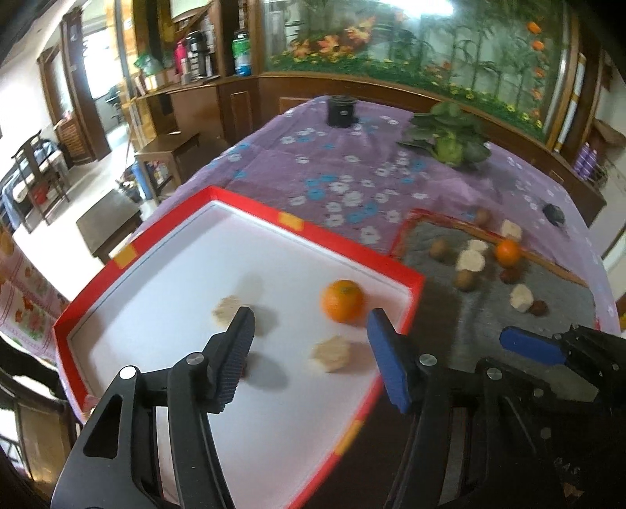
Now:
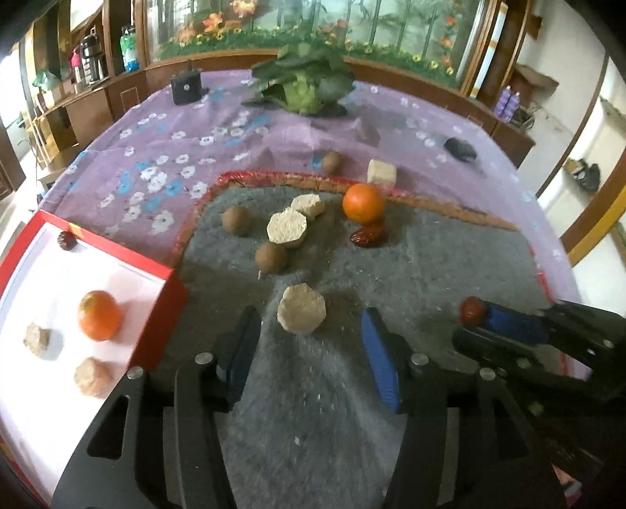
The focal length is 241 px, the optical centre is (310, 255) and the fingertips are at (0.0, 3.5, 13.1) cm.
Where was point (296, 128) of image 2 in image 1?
[455, 182]
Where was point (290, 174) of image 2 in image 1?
[460, 221]
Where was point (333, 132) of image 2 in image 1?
[478, 190]
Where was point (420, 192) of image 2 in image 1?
[532, 249]
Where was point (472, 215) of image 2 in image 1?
[561, 271]
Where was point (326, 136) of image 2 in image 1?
[479, 194]
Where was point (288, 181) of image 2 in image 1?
[460, 226]
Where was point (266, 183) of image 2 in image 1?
[448, 224]
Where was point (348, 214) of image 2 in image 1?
[499, 259]
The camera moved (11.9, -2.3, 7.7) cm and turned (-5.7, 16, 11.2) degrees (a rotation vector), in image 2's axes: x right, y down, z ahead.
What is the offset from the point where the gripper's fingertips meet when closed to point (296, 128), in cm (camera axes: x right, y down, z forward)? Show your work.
Same point in image 1: (455, 182)
Lens distortion: too large to triangulate
Depth by eye ≈ 26.0 cm
Right of the camera ≈ -1.6 cm
Down from the camera ≈ -15.2 cm
Offset = (right, down, depth) - fingertips = (-1.6, -15.2, 26.0) - (0.0, 3.5, 13.1) = (-1.6, -18.7, 12.9) cm
Between the fingers? no
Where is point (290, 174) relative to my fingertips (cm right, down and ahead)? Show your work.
Same point in image 1: (460, 221)
Lens distortion: too large to triangulate
Depth by eye ≈ 22.1 cm
Right of the camera ≈ -1.9 cm
Down from the camera ≈ -7.7 cm
Offset = (right, down, depth) - fingertips = (-1.9, -7.7, 22.1) - (0.0, 3.5, 13.1) = (-1.9, -11.2, 9.0) cm
Between the fingers? no
